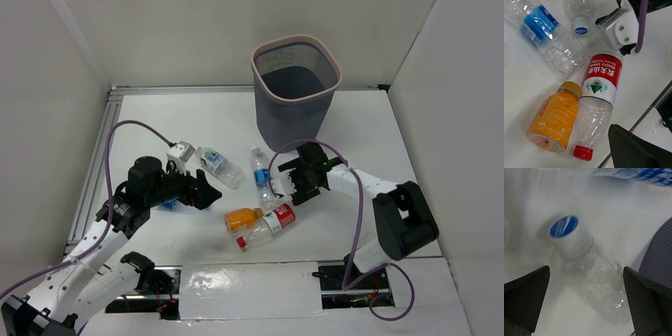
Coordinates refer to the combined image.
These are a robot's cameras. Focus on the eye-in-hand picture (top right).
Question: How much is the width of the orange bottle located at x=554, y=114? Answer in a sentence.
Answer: Side to side, the width of the orange bottle located at x=554, y=114 is about 5.7 centimetres.

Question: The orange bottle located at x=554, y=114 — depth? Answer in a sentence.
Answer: The z-distance from the camera to the orange bottle located at x=554, y=114 is 30.0 centimetres.

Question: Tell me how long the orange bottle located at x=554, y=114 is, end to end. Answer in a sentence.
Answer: Measured end to end, the orange bottle located at x=554, y=114 is approximately 12.3 centimetres.

